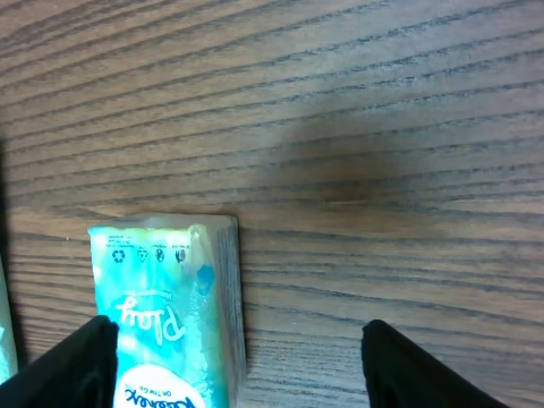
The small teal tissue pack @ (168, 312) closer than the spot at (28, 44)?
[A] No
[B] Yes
B
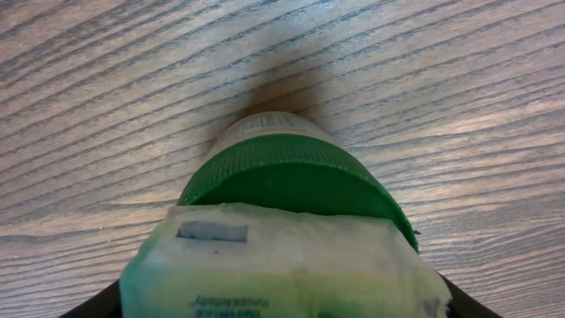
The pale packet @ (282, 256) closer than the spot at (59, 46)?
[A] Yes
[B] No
A
